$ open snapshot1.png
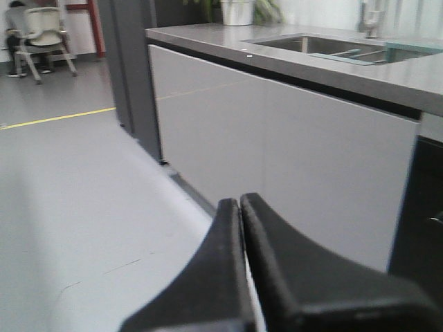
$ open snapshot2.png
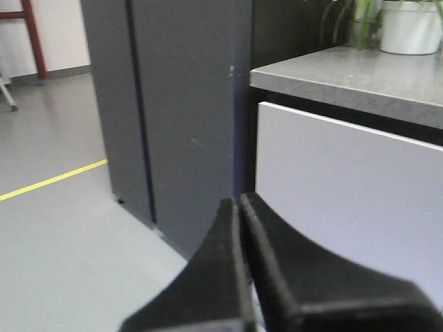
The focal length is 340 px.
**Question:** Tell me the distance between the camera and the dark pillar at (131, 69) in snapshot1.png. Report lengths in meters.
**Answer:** 2.15 m

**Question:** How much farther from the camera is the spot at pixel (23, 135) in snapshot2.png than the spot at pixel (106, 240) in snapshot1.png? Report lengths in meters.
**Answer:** 1.10 m

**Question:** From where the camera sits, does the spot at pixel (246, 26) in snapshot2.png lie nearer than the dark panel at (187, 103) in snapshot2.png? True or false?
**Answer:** True

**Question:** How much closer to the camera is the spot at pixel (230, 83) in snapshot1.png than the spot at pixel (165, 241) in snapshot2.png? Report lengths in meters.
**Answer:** 0.28 m

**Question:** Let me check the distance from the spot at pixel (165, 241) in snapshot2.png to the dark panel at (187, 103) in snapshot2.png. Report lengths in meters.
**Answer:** 0.70 m

